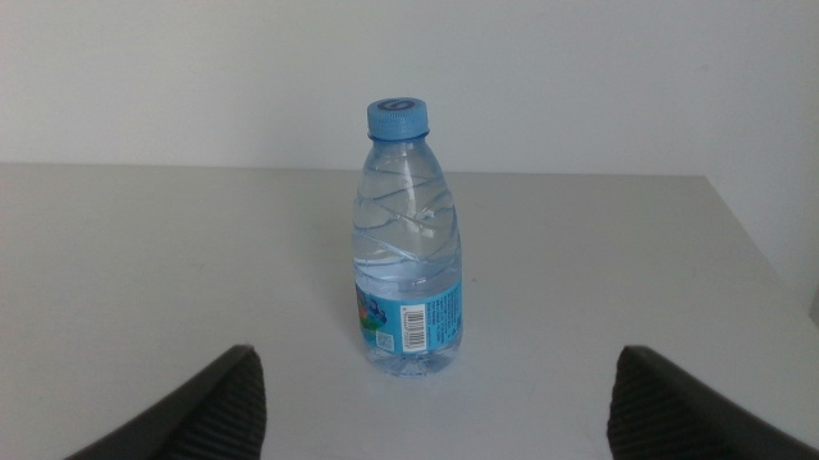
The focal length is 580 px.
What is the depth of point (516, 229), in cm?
53.2
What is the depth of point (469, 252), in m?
0.498
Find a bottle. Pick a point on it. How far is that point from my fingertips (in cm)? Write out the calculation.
Where the fingertips would meet: pixel (436, 389), depth ≈ 11.9 cm
Bottle: pixel (407, 243), depth ≈ 31.8 cm
Forward = object depth - fingertip depth = 31.8 - 11.9 = 19.9 cm
Right of the fingertips ≈ -0.4 cm
Down from the fingertips ≈ -2.6 cm
Straight-line distance = sqrt(forward^2 + right^2 + down^2) = sqrt(19.9^2 + (-0.4)^2 + (-2.6)^2) = 20.1 cm
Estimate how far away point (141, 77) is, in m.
0.633
